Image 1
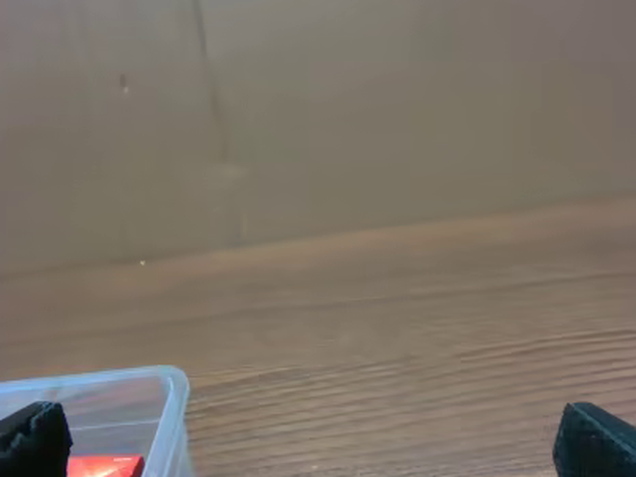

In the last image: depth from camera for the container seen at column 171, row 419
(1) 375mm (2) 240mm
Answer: 2
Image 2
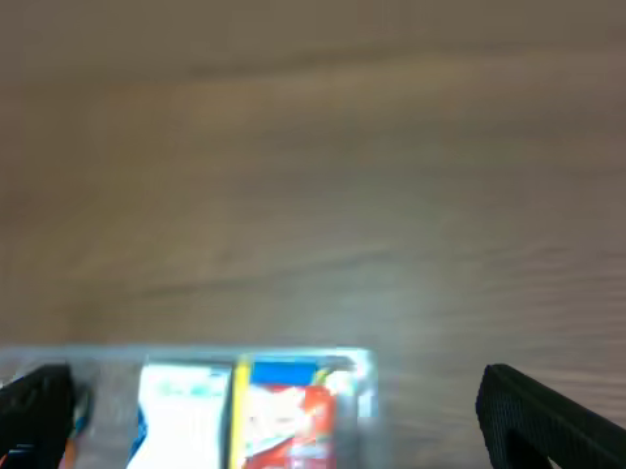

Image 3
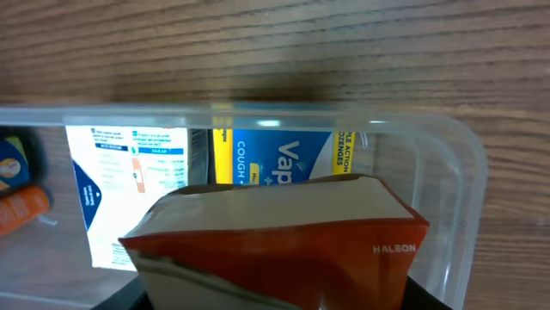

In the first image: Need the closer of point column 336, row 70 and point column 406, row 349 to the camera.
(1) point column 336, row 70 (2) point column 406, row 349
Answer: 2
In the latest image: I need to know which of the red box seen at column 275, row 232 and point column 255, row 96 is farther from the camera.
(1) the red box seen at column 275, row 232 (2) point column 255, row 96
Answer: 2
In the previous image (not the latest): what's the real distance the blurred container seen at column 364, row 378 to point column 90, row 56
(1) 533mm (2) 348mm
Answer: 1
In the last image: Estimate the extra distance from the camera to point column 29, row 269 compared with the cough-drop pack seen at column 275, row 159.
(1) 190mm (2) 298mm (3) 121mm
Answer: 3
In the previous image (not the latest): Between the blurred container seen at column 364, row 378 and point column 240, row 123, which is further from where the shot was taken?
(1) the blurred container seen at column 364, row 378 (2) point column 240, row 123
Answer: 2
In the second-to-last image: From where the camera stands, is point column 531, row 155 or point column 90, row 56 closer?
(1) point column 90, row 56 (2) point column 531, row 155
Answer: 2
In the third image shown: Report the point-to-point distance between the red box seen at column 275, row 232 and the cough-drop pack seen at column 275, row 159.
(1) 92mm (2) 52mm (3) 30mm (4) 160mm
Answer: 1
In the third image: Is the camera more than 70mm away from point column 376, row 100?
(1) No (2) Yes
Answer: 2
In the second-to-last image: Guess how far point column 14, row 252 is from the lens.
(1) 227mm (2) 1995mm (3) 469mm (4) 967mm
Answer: 3
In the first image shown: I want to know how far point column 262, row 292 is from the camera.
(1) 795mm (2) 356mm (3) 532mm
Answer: 3
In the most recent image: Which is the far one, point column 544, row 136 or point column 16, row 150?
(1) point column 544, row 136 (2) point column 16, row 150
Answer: 2
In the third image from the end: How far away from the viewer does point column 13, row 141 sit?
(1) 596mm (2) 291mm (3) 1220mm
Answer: 1
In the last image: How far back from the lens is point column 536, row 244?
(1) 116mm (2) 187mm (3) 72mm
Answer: 2
